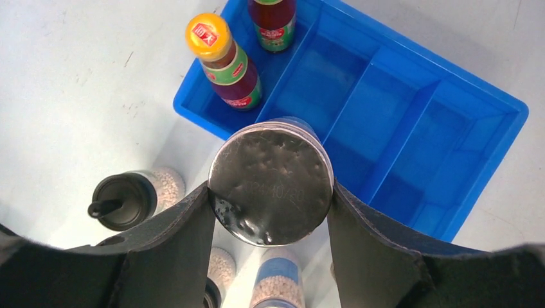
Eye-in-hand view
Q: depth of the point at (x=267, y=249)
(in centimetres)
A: 39.6 centimetres
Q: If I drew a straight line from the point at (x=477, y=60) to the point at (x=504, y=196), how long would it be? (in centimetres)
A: 19.2 centimetres
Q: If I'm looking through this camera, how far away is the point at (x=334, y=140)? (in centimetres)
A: 38.6 centimetres
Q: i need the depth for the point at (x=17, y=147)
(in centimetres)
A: 41.0 centimetres
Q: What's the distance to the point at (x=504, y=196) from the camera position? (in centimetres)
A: 38.0 centimetres
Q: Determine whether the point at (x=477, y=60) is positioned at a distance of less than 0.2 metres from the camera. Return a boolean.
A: false
